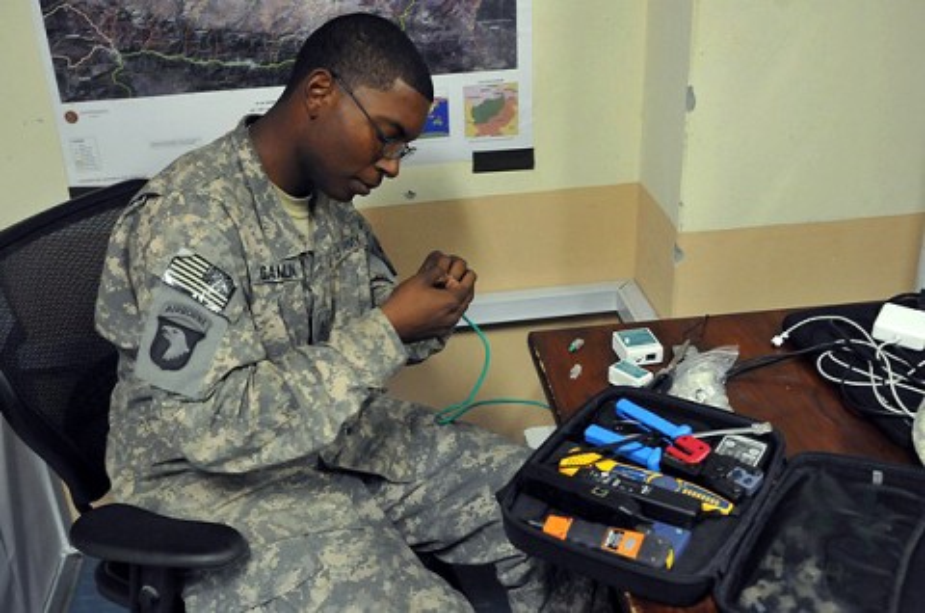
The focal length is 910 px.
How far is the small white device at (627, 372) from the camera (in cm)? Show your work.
Edges: (607, 372), (654, 375)
Actual size across the line of sight ≈ 5.7 cm
Apparent size = √((654 − 607)² + (375 − 372)²) = 47 px
Depth = focal length × actual size ÷ apparent size = 910 × 5.7 ÷ 47 = 110.4 cm
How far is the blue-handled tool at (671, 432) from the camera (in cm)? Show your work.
Edges: (623, 399), (703, 460)
Actual size across the line of sight ≈ 10.4 cm
Apparent size = √((703 − 623)² + (460 − 399)²) = 101 px
Depth = focal length × actual size ÷ apparent size = 910 × 10.4 ÷ 101 = 93.7 cm
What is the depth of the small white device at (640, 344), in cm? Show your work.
Edges: (611, 346), (663, 346)
Actual size across the line of sight ≈ 6.6 cm
Apparent size = 663 − 611 = 52 px
Depth = focal length × actual size ÷ apparent size = 910 × 6.6 ÷ 52 = 115.5 cm
